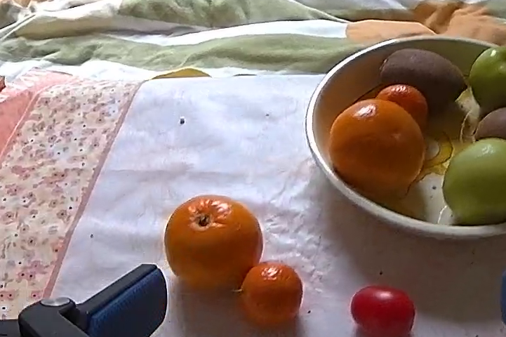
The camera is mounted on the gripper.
Input: Ignoring how they appear in the image, which is bigger: the large orange located at column 214, row 239 or the red cherry tomato located at column 382, row 311?
Output: large orange
Input: To get the red cherry tomato located at column 382, row 311 onto the small green apple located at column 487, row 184, is the required image direction down or up?
Output: up
Input: Which horizontal direction in the frame leads the red cherry tomato located at column 382, row 311 to the large orange located at column 214, row 239?
Output: left
